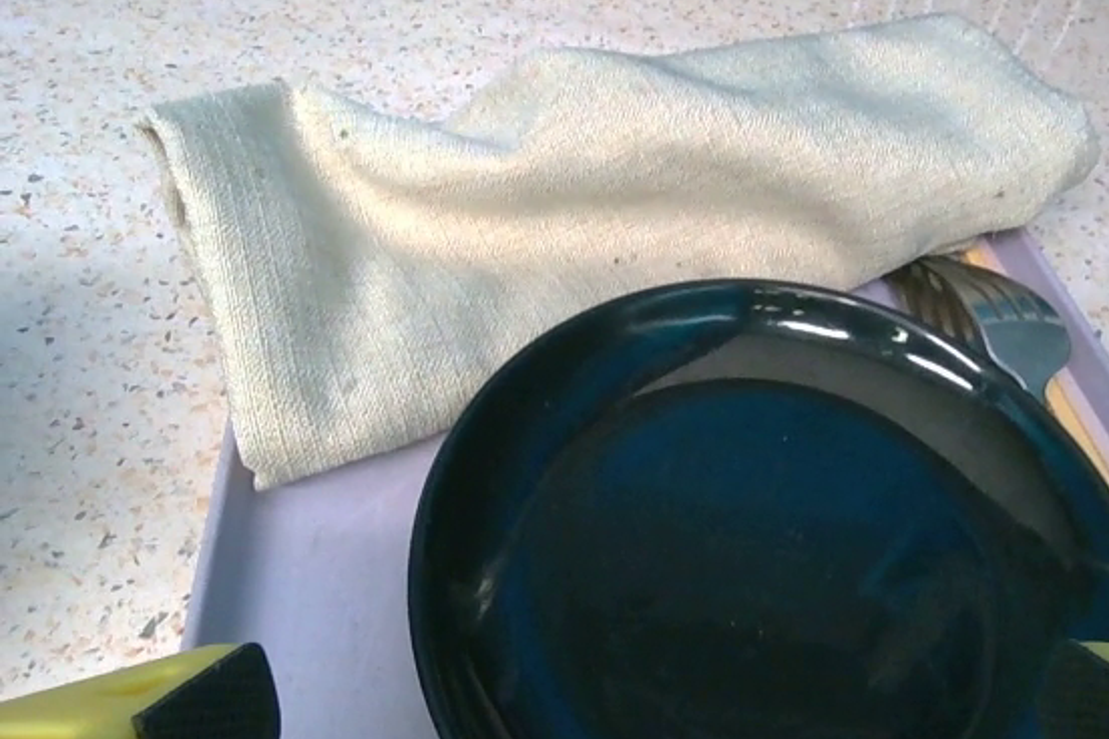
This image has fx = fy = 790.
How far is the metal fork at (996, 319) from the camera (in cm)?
21.2
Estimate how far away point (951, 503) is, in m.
0.177
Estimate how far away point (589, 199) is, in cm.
20.6
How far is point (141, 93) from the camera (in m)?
0.273
